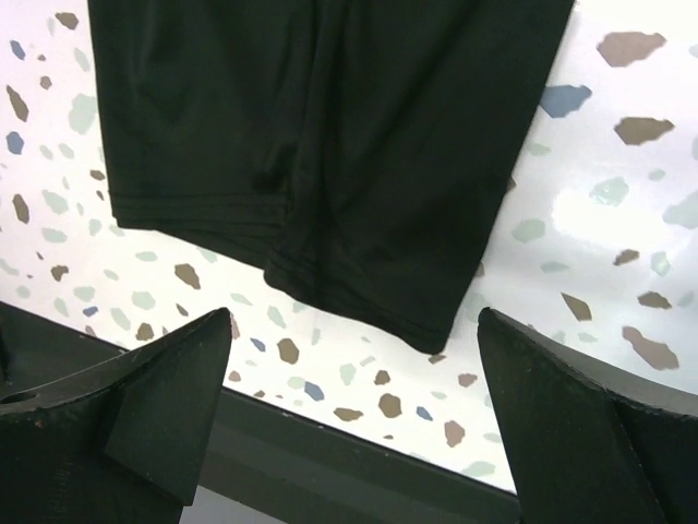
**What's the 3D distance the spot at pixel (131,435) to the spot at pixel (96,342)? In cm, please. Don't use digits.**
Twenty-eight centimetres

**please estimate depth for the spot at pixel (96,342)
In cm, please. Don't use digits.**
Thirty-two centimetres

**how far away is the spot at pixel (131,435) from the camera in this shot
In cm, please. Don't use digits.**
Eight centimetres

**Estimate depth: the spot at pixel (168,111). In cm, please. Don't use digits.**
Twenty-two centimetres

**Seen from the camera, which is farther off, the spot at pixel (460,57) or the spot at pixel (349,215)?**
The spot at pixel (349,215)

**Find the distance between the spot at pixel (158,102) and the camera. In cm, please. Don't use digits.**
Twenty-two centimetres

